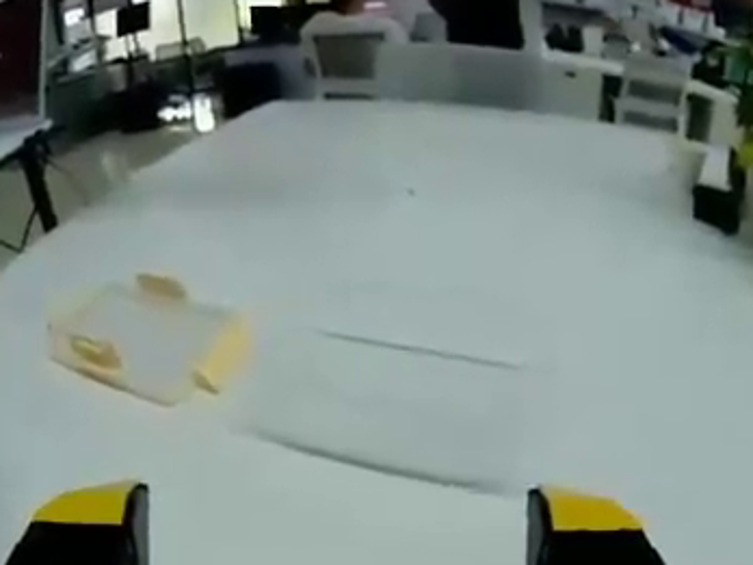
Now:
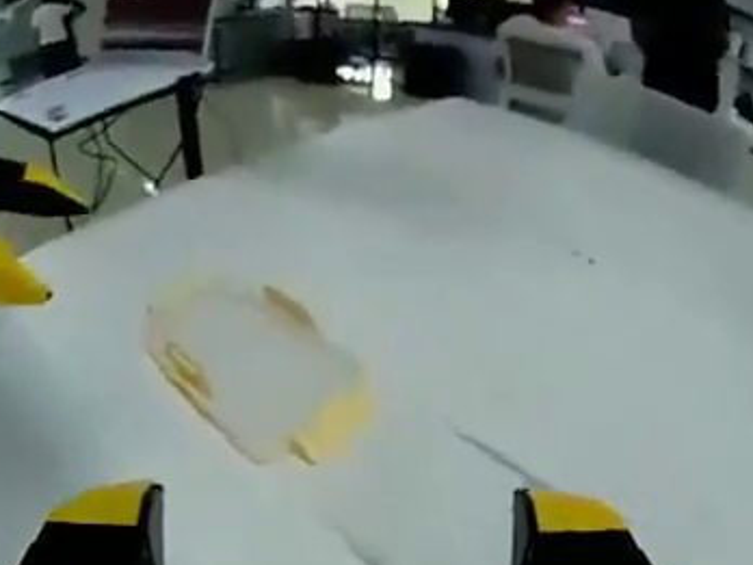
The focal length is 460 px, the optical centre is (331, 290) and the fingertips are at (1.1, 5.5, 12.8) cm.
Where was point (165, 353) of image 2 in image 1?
[71, 349]
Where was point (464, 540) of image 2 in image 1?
[362, 407]
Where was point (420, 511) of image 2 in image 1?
[317, 397]
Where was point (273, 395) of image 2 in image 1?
[169, 353]
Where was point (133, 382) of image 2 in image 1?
[47, 384]
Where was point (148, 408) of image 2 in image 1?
[65, 398]
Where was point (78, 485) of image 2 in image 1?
[54, 488]
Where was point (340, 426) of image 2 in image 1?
[231, 358]
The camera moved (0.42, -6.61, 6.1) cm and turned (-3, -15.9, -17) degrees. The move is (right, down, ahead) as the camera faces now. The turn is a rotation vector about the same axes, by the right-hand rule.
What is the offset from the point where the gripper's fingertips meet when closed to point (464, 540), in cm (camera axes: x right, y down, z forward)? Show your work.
Match in image 1: (362, 407)
Lens distortion: too large to triangulate
Depth ≈ 22.5 cm
Right of the camera ≈ 7.5 cm
Down from the camera ≈ 14.1 cm
Offset = (right, down, depth) - fingertips = (7.5, 14.1, 22.5) - (1.1, 5.5, 12.8) = (6.4, 8.6, 9.7) cm
Between the fingers? no
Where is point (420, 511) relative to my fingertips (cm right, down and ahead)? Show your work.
Match in image 1: (317, 397)
Lens distortion: too large to triangulate
Depth ≈ 24.1 cm
Right of the camera ≈ 5.2 cm
Down from the camera ≈ 12.8 cm
Offset = (right, down, depth) - fingertips = (5.2, 12.8, 24.1) - (1.1, 5.5, 12.8) = (4.1, 7.3, 11.3) cm
Between the fingers? no
